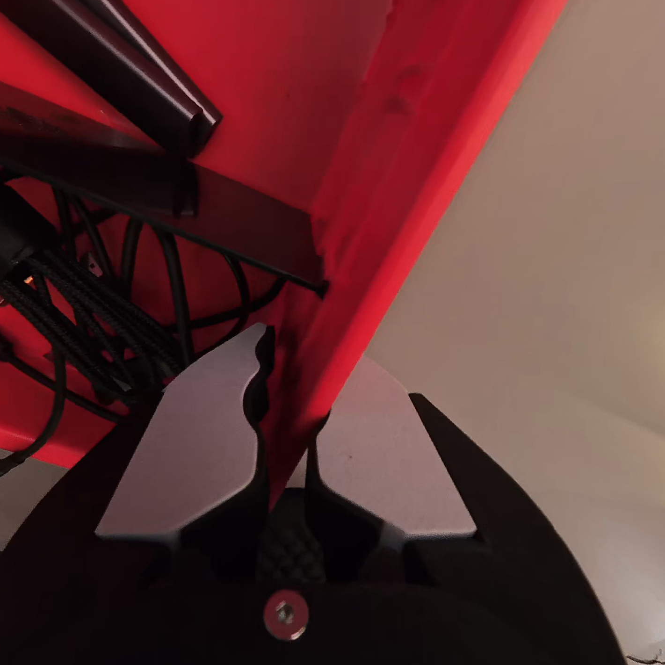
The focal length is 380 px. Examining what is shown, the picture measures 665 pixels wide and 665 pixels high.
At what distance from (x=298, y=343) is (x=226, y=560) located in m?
0.063

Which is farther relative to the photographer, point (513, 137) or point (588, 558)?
point (588, 558)

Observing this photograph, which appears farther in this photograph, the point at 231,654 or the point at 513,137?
the point at 513,137

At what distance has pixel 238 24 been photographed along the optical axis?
0.130 metres

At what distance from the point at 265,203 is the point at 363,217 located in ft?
0.200

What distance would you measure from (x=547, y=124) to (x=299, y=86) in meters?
0.092

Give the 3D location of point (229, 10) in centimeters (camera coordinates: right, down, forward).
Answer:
(-3.5, -10.7, 12.8)

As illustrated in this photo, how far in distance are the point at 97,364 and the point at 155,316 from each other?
0.123ft

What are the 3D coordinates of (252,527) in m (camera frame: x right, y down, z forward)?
(-0.016, 0.039, 0.071)

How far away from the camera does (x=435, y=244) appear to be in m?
0.173

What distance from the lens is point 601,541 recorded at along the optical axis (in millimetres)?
280

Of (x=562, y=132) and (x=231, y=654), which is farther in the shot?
(x=562, y=132)

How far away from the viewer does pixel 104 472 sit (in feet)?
0.225

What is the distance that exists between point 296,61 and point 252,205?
0.167 ft

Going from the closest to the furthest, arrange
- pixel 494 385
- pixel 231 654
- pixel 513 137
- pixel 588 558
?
1. pixel 231 654
2. pixel 513 137
3. pixel 494 385
4. pixel 588 558

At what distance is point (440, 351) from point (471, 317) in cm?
2.3

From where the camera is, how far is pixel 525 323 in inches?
7.62

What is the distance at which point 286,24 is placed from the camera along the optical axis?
131 millimetres

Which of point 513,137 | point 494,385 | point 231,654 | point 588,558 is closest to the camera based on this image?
point 231,654

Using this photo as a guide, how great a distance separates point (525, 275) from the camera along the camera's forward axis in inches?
7.15

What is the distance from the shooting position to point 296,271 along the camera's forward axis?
4.10 inches

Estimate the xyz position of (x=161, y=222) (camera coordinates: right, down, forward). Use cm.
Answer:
(-4.6, -2.9, 9.7)

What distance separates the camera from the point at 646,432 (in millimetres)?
230
